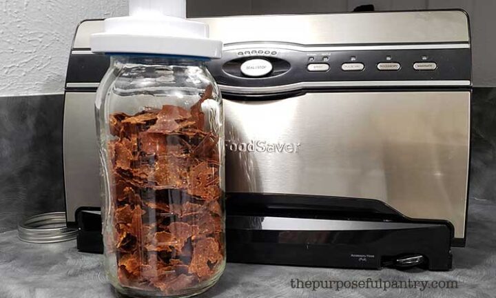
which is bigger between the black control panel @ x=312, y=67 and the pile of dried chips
black control panel
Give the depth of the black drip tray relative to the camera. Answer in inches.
30.2
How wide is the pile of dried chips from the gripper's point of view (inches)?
3.9
